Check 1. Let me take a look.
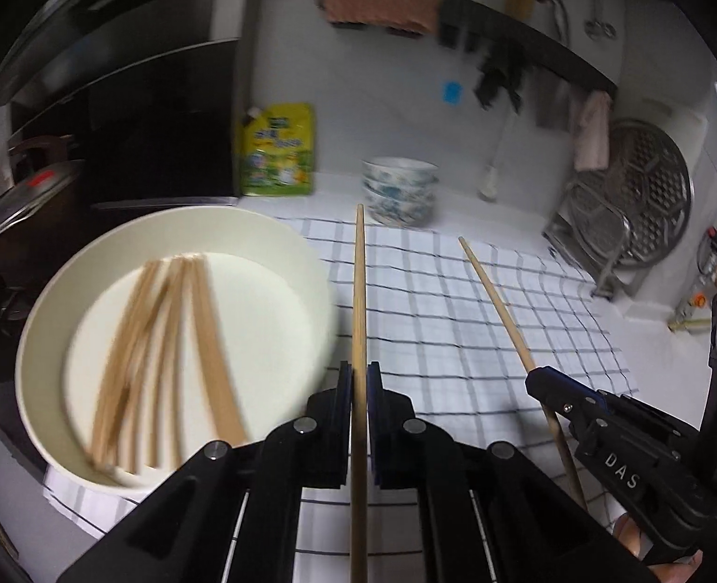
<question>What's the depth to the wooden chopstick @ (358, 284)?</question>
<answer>Approximately 16.3 centimetres.</answer>
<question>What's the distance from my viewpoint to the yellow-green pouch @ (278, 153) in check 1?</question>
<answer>Approximately 46.3 centimetres.</answer>
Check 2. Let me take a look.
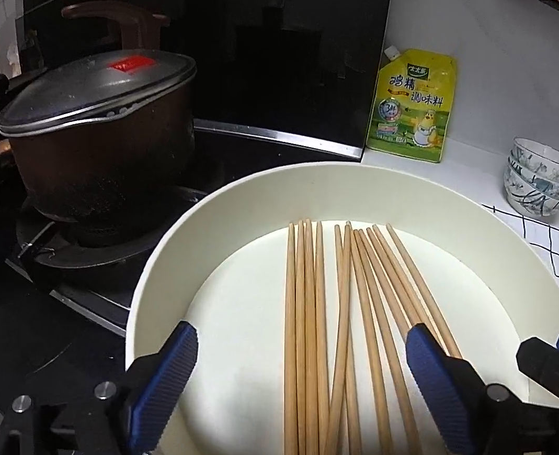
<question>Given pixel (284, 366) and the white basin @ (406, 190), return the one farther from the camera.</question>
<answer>The white basin @ (406, 190).</answer>
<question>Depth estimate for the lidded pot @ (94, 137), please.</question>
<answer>Approximately 18.9 centimetres.</answer>
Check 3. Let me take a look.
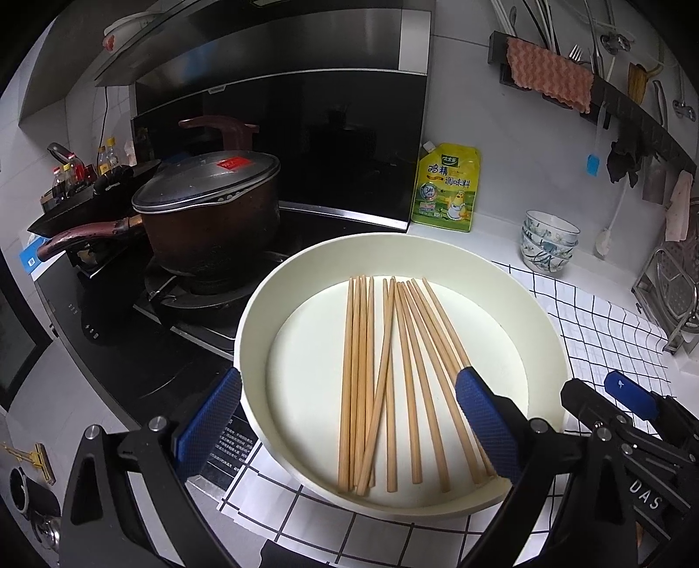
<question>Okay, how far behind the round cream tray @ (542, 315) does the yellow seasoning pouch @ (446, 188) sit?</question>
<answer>Approximately 26.2 centimetres.</answer>
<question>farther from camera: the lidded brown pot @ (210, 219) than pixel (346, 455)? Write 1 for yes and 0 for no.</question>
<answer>1</answer>
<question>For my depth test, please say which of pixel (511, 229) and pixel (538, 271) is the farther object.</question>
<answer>Pixel (511, 229).</answer>
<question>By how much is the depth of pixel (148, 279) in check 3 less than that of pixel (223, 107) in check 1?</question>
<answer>6.9 centimetres.</answer>
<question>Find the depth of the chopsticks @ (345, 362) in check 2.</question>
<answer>Approximately 18.8 centimetres.</answer>
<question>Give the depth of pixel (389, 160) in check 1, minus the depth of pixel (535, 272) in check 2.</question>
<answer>27.0 centimetres.</answer>
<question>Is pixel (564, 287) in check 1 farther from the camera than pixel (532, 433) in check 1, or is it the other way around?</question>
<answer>Pixel (564, 287) in check 1.</answer>
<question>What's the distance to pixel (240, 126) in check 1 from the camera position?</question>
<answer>Approximately 40.9 centimetres.</answer>
